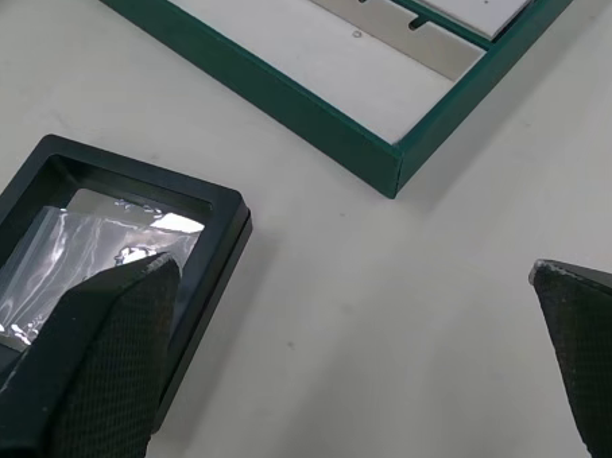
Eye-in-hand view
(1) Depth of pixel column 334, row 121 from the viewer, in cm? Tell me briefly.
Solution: Roughly 15.8 cm from the viewpoint.
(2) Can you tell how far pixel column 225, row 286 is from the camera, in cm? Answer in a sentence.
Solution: It's 15.2 cm away.
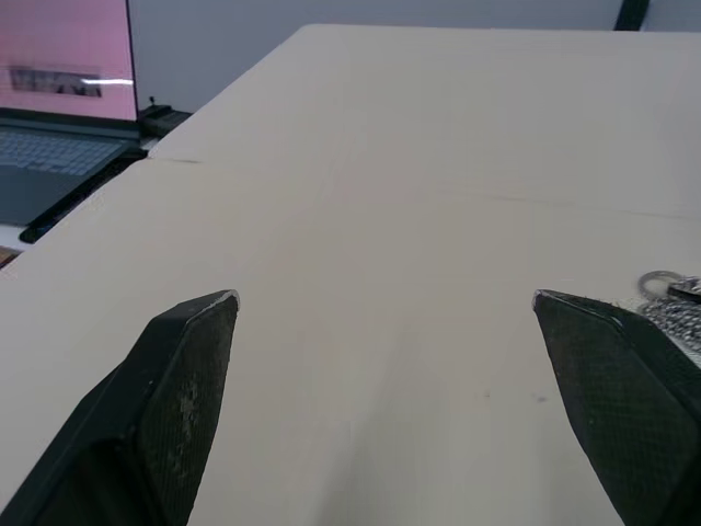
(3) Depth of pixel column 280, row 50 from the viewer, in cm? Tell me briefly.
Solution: Roughly 61.8 cm from the viewpoint.
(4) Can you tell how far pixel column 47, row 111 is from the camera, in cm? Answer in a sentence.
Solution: It's 68.9 cm away.
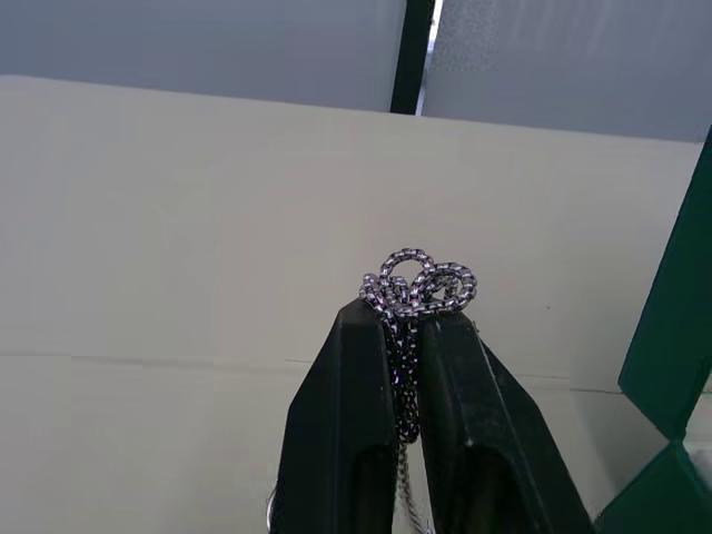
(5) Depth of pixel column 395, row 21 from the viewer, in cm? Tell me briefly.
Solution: Roughly 72.1 cm from the viewpoint.
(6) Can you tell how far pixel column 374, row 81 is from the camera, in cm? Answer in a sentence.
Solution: It's 77.5 cm away.
